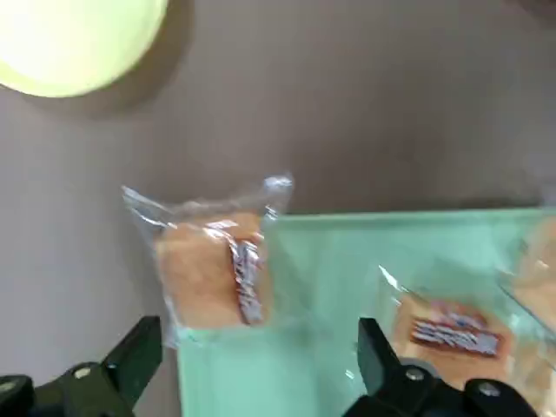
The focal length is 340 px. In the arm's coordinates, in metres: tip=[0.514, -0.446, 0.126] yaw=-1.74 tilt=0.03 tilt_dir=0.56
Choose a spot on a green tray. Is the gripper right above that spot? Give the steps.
Green tray: pixel (290, 368)
Going straight down, the gripper lands at: (275, 259)
Gap right in the picture ≈ 0.012 m
Gap up in the picture ≈ -0.096 m
Picture right, in the arm's axes = (cos(yaw), sin(yaw)) = (cos(-1.74), sin(-1.74)) = (-0.168, -0.986)
Picture up, in the arm's axes = (-sin(yaw), cos(yaw)) = (0.986, -0.168)
Move = gap right × picture right + gap up × picture up = 0.012 × (-0.168, -0.986) + (-0.096) × (0.986, -0.168) = (-0.097, 0.004) m
Goal = tip + move = (0.514, -0.446) + (-0.097, 0.004) = (0.417, -0.442) m
Distance to move = √((-0.097)² + 0.004²) = 0.097 m
Lined up (within 0.02 m)? 0.097 ≥ 0.02, so no
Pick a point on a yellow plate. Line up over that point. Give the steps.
Yellow plate: pixel (64, 48)
Going straight down, the gripper lands at: (275, 259)
Gap right in the picture ≈ -0.169 m
Gap up in the picture ≈ 0.173 m
Picture right, in the arm's axes = (cos(yaw), sin(yaw)) = (cos(-1.74), sin(-1.74)) = (-0.168, -0.986)
Picture up, in the arm's axes = (-sin(yaw), cos(yaw)) = (0.986, -0.168)
Move = gap right × picture right + gap up × picture up = -0.169 × (-0.168, -0.986) + 0.173 × (0.986, -0.168) = (0.199, 0.138) m
Goal = tip + move = (0.514, -0.446) + (0.199, 0.138) = (0.713, -0.308) m
Distance to move = √(0.199² + 0.138²) = 0.242 m
Lined up to begin with (within 0.02 m)? 0.242 ≥ 0.02, so no
